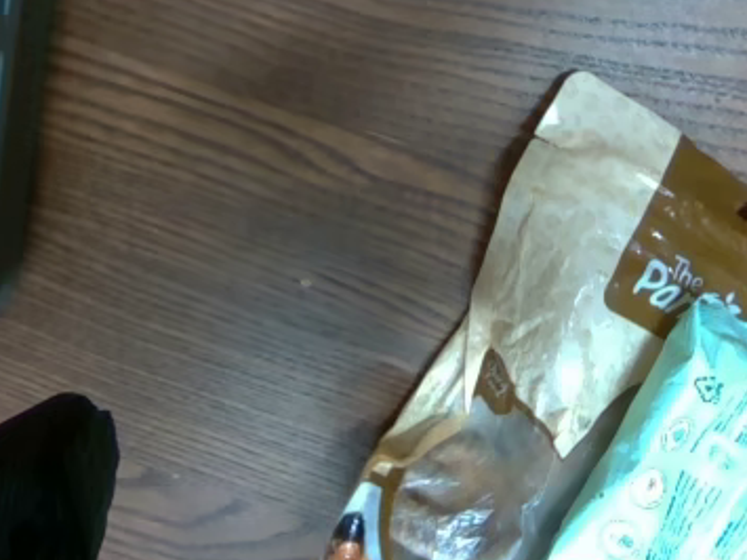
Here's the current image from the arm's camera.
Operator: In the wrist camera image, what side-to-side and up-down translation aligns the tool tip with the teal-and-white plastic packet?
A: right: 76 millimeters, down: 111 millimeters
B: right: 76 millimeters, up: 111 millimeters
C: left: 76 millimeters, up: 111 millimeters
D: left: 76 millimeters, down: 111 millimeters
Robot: A
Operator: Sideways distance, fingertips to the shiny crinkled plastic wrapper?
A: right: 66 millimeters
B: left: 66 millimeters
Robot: A
